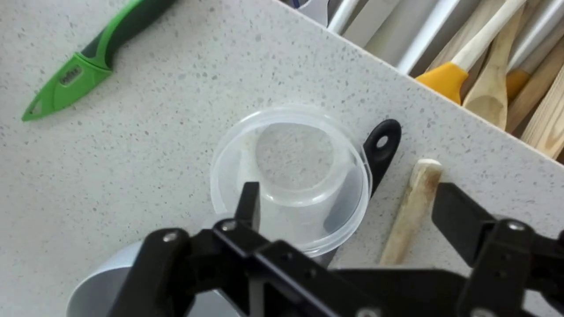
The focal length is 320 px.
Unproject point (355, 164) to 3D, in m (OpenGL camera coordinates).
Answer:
(0.061, -0.003, -0.280)

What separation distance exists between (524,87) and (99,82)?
464 millimetres

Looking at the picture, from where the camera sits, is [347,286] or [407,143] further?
[407,143]

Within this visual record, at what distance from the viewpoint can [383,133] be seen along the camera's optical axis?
26.4 centimetres

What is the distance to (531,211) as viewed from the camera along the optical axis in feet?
0.972

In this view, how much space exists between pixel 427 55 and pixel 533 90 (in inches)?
5.38

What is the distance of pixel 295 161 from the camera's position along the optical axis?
29.7 centimetres

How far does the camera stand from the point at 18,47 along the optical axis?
276mm

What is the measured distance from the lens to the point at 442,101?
0.269 m

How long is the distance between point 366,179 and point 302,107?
3.21 inches

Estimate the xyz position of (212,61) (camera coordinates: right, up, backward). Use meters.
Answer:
(-0.060, 0.082, -0.269)

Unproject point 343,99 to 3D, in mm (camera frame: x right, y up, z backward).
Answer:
(50, 52, -274)

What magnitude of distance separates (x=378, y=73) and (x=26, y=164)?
1.131 ft

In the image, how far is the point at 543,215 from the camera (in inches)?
11.68

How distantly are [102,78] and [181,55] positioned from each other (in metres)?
0.072

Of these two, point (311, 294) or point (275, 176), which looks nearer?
point (311, 294)

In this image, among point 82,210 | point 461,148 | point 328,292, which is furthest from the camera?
point 82,210

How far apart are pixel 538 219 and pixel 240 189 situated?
10.91 inches

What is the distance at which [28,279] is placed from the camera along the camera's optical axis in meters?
0.379

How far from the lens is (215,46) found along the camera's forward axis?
26.5cm

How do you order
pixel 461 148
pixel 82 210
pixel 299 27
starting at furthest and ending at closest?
pixel 82 210 → pixel 461 148 → pixel 299 27

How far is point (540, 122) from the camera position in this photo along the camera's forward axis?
39.2cm

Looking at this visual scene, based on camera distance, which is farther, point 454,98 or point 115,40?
point 454,98
